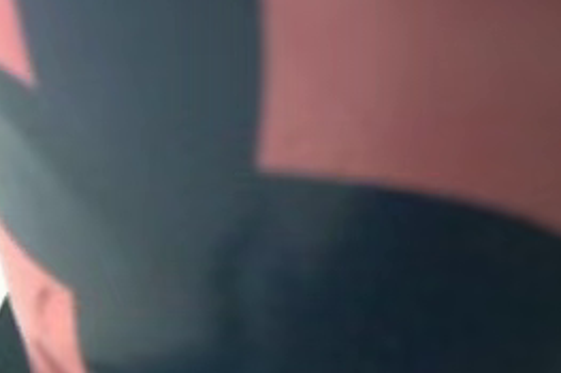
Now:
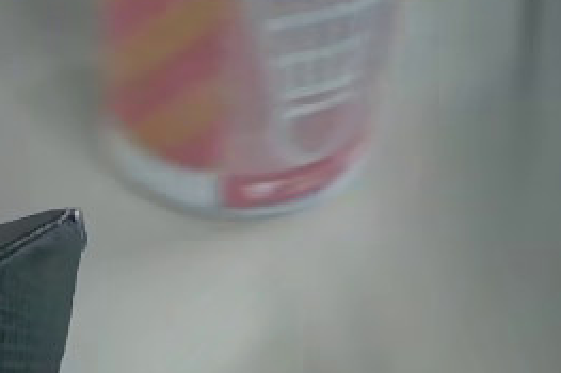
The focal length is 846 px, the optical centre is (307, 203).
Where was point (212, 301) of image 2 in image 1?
out of view
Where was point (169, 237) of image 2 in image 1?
out of view
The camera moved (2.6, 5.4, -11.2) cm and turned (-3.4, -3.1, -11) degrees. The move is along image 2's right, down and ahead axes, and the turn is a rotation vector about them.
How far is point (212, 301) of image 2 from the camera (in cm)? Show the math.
Match in image 1: out of view, so can't triangulate
Depth by eye: about 15.8 cm
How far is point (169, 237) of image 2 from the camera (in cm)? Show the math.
Match in image 1: out of view, so can't triangulate
Depth by eye: about 16.9 cm
